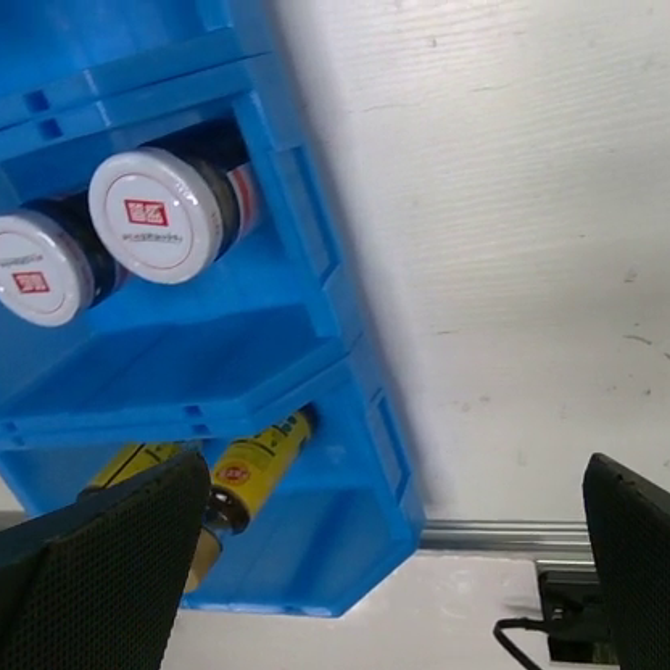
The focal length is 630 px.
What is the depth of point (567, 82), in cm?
29.9
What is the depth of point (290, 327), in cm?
37.2
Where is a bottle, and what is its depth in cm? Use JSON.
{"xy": [174, 200], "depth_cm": 27.5}
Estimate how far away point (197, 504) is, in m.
0.144
